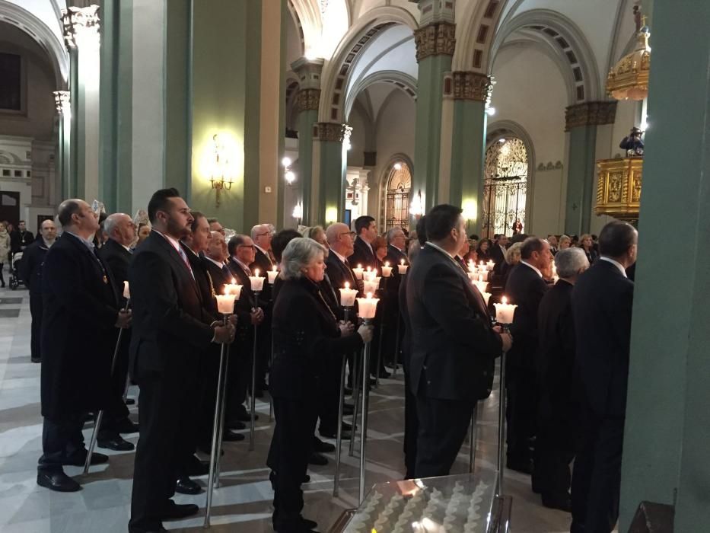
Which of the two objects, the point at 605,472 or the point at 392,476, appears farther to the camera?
the point at 392,476

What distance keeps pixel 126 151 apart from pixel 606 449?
687 cm

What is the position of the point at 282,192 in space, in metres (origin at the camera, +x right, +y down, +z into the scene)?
(-1.18, -1.21, 8.94)

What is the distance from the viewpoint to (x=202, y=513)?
343cm

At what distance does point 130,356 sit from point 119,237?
1937 mm

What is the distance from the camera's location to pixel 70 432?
12.5 ft

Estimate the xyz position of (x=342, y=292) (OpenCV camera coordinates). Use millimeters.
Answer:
(-74, 159, 3316)

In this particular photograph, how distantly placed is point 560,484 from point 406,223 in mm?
23811

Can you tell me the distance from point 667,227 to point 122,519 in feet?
10.9

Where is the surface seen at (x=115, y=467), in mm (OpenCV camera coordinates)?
(-1777, 1486, 4062)

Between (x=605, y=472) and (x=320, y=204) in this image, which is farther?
(x=320, y=204)

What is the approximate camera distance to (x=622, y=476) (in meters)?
1.54

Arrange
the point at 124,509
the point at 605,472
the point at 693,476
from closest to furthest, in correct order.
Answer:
the point at 693,476 < the point at 605,472 < the point at 124,509

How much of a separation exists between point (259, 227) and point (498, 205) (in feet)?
57.2

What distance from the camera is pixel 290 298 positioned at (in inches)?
120

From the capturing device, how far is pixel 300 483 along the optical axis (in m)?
3.12

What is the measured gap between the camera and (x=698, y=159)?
4.25 ft

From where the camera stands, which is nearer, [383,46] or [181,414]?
[181,414]

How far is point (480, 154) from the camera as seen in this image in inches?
539

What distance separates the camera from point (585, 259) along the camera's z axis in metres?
3.47

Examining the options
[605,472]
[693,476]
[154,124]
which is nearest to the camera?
[693,476]

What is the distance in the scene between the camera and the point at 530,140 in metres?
20.0

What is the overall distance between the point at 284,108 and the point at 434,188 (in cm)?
606
